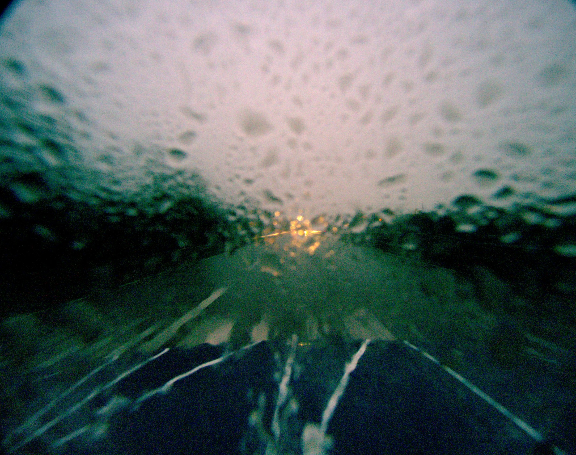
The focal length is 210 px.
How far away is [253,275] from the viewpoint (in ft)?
27.2

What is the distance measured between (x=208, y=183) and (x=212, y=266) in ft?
45.8

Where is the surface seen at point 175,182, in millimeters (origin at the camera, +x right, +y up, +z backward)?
(-10031, 4040, -19745)

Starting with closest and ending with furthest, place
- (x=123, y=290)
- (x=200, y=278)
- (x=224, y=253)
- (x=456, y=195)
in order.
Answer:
(x=456, y=195) → (x=123, y=290) → (x=200, y=278) → (x=224, y=253)

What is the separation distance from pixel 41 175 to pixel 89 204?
23.2 m

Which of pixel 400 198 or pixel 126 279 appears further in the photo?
pixel 126 279

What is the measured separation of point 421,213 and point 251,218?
34.9 m

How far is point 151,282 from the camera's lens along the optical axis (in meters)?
7.90

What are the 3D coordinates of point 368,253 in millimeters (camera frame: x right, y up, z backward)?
(5220, -1694, -13646)

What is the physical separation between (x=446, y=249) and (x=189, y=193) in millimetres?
19828

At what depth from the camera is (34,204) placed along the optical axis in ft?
42.8

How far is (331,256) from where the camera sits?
1324cm

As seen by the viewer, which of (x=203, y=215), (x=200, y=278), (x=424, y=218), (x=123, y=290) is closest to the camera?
(x=123, y=290)

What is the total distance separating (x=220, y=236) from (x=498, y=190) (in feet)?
87.8

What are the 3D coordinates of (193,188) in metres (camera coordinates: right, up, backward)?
(-9.19, 3.82, -21.56)

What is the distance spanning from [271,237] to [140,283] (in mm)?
44548

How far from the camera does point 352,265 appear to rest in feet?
31.4

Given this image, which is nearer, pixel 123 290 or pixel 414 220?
pixel 123 290

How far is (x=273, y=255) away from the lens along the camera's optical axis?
572 inches

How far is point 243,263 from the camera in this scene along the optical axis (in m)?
11.6

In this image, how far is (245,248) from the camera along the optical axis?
70.6 ft

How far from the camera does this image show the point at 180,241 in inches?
722

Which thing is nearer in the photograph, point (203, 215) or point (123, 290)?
point (123, 290)
